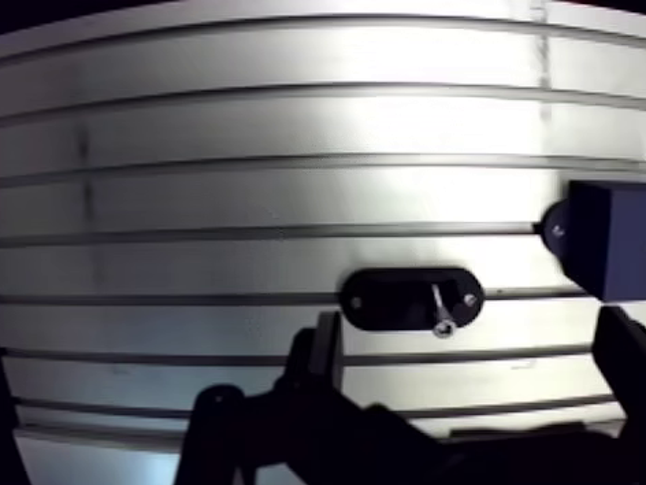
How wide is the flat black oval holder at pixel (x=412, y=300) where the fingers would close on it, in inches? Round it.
The flat black oval holder at pixel (x=412, y=300): about 2 inches.
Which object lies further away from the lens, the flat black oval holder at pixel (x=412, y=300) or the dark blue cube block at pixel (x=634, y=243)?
Probably the flat black oval holder.
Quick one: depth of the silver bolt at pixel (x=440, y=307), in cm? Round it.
The camera is 36 centimeters from the silver bolt at pixel (x=440, y=307).
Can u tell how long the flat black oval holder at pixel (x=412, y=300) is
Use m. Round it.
I'd put the flat black oval holder at pixel (x=412, y=300) at 0.11 meters.
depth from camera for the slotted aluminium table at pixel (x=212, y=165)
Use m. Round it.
Estimated at 0.36 meters.
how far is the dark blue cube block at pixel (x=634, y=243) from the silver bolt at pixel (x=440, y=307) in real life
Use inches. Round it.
6 inches or so.
